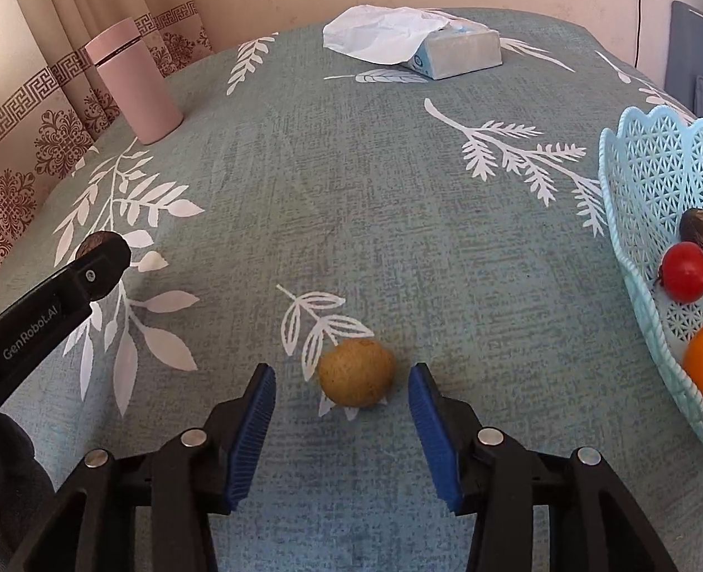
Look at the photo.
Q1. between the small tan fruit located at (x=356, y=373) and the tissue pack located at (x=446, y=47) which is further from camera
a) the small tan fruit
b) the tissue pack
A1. b

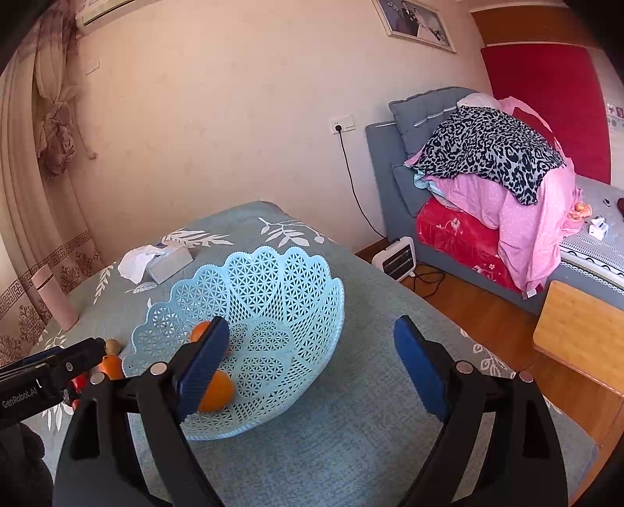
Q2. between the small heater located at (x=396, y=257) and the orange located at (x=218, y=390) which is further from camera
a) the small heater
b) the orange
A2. a

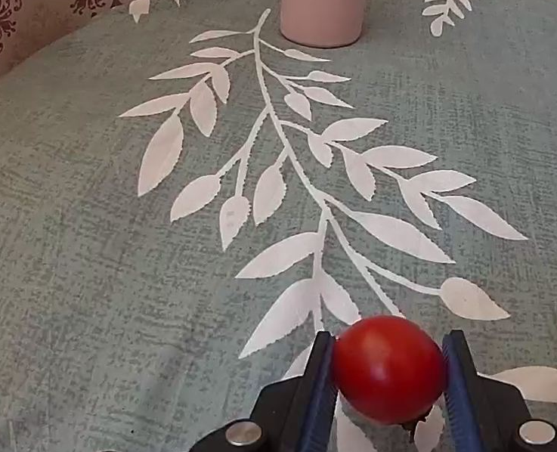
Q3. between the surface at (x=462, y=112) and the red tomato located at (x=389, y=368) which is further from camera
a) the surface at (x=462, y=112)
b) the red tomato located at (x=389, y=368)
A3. a

